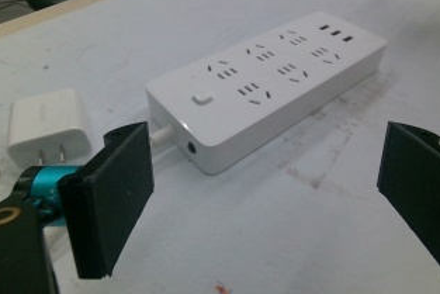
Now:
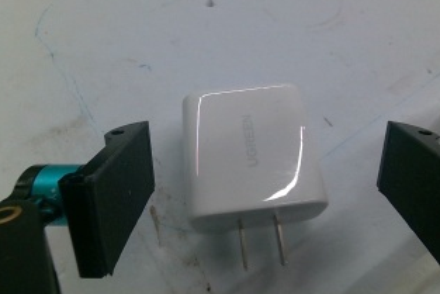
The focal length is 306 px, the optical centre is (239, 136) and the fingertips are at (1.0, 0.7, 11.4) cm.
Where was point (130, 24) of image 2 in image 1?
out of view
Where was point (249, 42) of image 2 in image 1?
[68, 83]
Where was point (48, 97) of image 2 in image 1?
out of view
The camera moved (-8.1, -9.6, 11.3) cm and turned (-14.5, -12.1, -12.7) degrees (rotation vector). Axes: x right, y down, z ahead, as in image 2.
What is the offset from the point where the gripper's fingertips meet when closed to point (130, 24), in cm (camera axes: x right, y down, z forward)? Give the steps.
In image 1: out of view, so can't triangulate
Estimated depth ≈ 17.4 cm
Right of the camera = (x - centre x) × depth / focal length = (130 - 239) × 17.4 / 306 = -6.2 cm
Down from the camera = (y - centre y) × depth / focal length = (24 - 136) × 17.4 / 306 = -6.4 cm
From the fingertips = (right, down, depth) - fingertips = (-6.2, -6.4, 17.4) - (1.0, 0.7, 11.4) = (-7.2, -7.1, 6.0) cm
Would closing now pinch that exact spot? no
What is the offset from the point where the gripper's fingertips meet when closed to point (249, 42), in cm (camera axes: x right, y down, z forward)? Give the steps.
In image 1: (68, 83)
Lens distortion: small
Corrected for the turn = (68, 83) rotated by (14.5, 12.1, 12.7) degrees = (157, -24)
Shift in x = 157 - 249 = -92 px
Pixels from centre = 157 - 239 = -82 px
Depth = (focal length × move right - pixels from centre × move ahead) / shift = (306 × (-8.1) - (-82) × 11.3) / (-92) = (-2478.6 - (-926.6)) / (-92) = -1552 / (-92) = 16.9 cm
Right of the camera = (x - centre x) × depth / focal length = (249 - 239) × 16.9 / 306 = 0.6 cm
Down from the camera = (y - centre y) × depth / focal length = (42 - 136) × 16.9 / 306 = -5.2 cm
From the fingertips = (right, down, depth) - fingertips = (0.6, -5.2, 16.9) - (1.0, 0.7, 11.4) = (-0.4, -5.9, 5.5) cm
Would closing now pinch that exact spot? no
